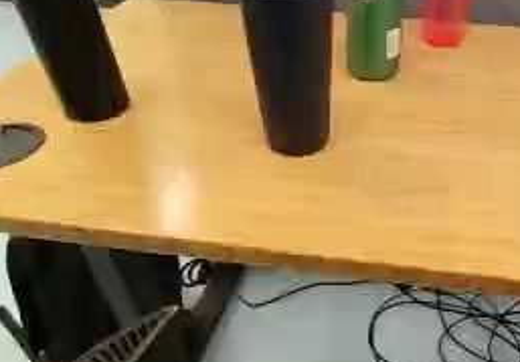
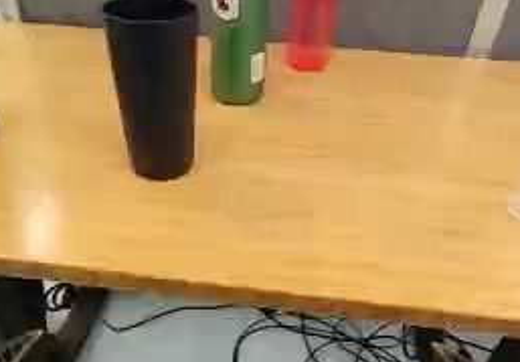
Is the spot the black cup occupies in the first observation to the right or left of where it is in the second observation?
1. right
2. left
1. right
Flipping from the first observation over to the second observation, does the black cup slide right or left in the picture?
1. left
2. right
1. left
